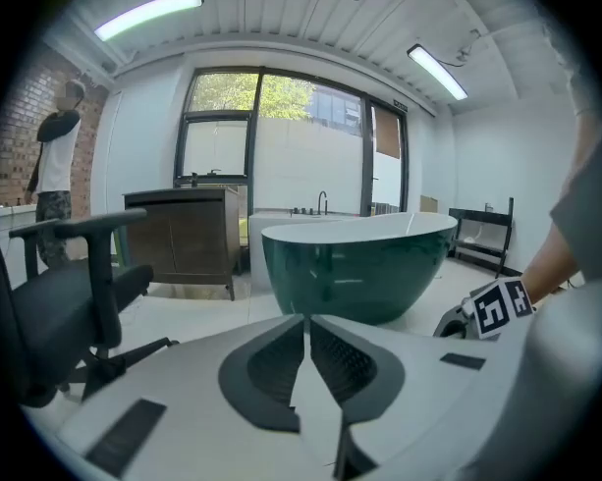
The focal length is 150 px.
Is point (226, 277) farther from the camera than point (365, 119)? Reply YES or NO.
NO
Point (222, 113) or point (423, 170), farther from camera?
Probably point (423, 170).
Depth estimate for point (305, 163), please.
I'd estimate 3.34m.
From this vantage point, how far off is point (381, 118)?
It's 3.52m away.
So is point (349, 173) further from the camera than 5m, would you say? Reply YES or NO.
NO
